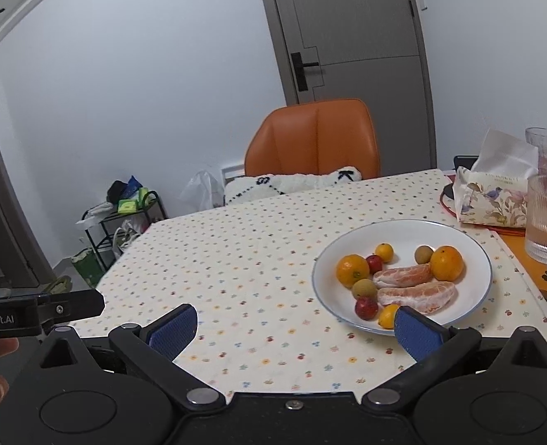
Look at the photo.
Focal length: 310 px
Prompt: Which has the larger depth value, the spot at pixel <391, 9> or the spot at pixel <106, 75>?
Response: Out of the spot at pixel <391, 9> and the spot at pixel <106, 75>, the one further from the camera is the spot at pixel <106, 75>.

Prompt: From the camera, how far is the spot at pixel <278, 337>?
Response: The camera sees the spot at pixel <278, 337> at a depth of 12.8 in.

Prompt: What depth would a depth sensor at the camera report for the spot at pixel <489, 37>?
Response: The depth of the spot at pixel <489, 37> is 31.9 in.

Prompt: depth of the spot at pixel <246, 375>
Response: As far as I can tell, the spot at pixel <246, 375> is 11.3 in from the camera.

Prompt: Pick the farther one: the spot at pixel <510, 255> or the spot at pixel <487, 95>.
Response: Depth comparison of the spot at pixel <510, 255> and the spot at pixel <487, 95>: the farther is the spot at pixel <487, 95>.

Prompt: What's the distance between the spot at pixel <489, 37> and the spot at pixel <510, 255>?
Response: distance from the spot at pixel <489, 37> to the spot at pixel <510, 255> is roughly 41.2 in

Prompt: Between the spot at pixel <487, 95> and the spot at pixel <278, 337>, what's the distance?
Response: Measured in 3D, the distance from the spot at pixel <487, 95> to the spot at pixel <278, 337> is 50.7 in.

